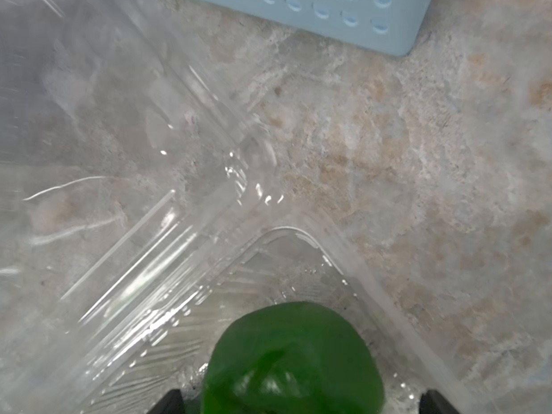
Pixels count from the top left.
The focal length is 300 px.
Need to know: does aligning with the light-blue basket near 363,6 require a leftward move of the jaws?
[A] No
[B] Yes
A
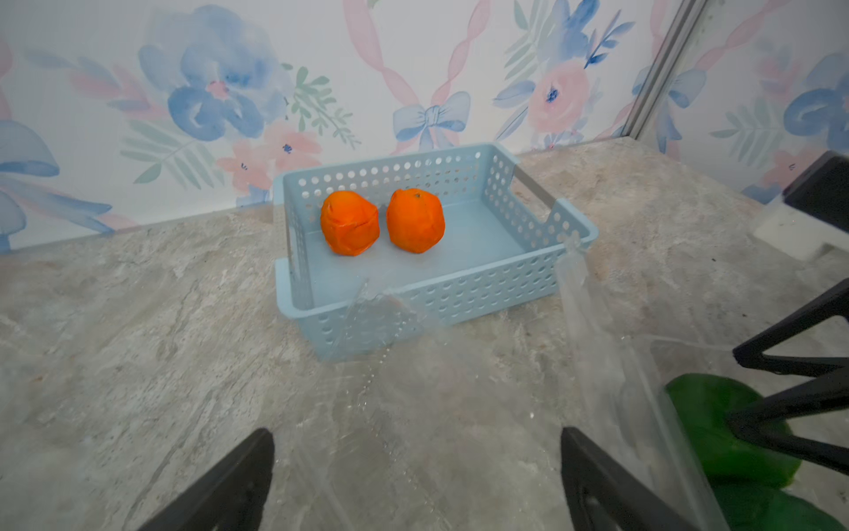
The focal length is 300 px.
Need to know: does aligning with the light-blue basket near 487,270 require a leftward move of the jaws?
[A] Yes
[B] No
B
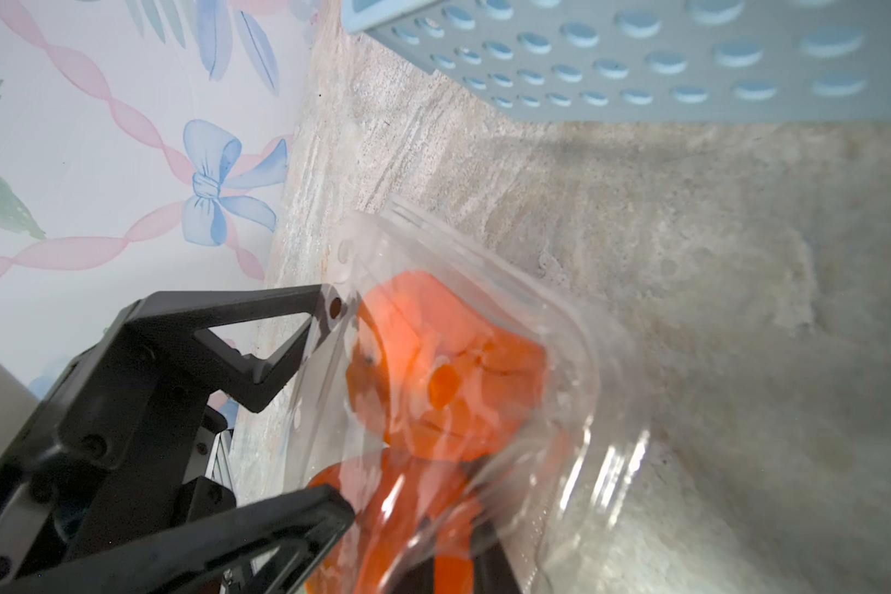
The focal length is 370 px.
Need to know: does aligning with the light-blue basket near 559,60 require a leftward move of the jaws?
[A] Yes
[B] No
B
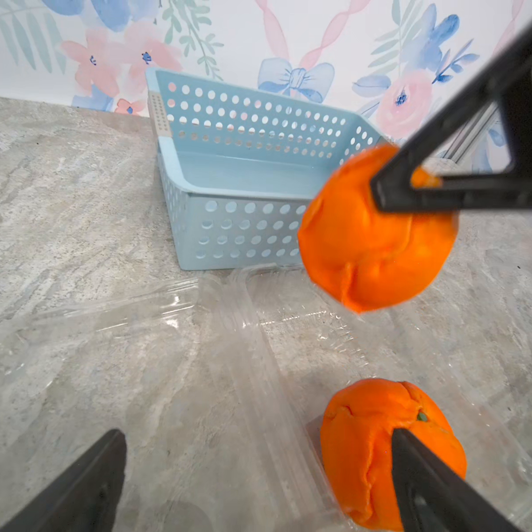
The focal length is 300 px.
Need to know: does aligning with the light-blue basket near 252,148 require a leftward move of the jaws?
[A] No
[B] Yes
B
